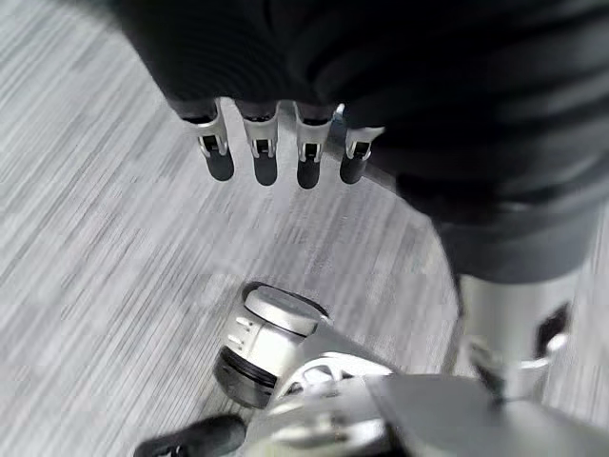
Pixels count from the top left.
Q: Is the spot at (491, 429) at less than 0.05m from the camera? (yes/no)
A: No
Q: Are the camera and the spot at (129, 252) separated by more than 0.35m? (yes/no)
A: Yes
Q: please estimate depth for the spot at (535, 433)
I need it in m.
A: Approximately 0.119m.
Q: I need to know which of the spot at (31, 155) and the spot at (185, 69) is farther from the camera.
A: The spot at (31, 155) is farther.
